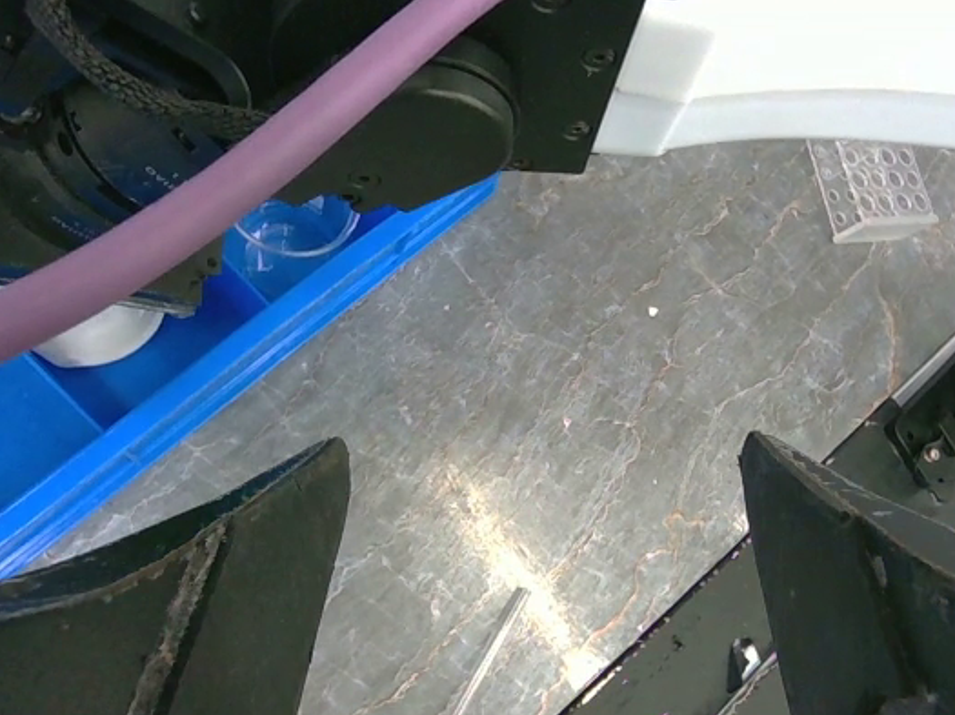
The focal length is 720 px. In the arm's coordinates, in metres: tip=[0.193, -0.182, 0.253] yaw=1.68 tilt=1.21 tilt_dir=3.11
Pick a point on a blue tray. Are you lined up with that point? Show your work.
Blue tray: at (55, 441)
Where the gripper would land, going straight down: (380, 533)
Error right in the picture ≈ -0.150 m
Error up in the picture ≈ 0.036 m
Picture right, in the arm's axes = (cos(yaw), sin(yaw)) = (cos(1.68), sin(1.68)) = (-0.109, 0.994)
Picture up, in the arm's axes = (-sin(yaw), cos(yaw)) = (-0.994, -0.109)
Move = error right × picture right + error up × picture up = -0.150 × (-0.109, 0.994) + 0.036 × (-0.994, -0.109) = (-0.019, -0.153) m
New position = tip + move = (0.193, -0.182) + (-0.019, -0.153) = (0.174, -0.335) m
Length of the move = √((-0.019)² + (-0.153)²) = 0.154 m
Lined up (within 0.02 m)? 0.154 ≥ 0.02, so no
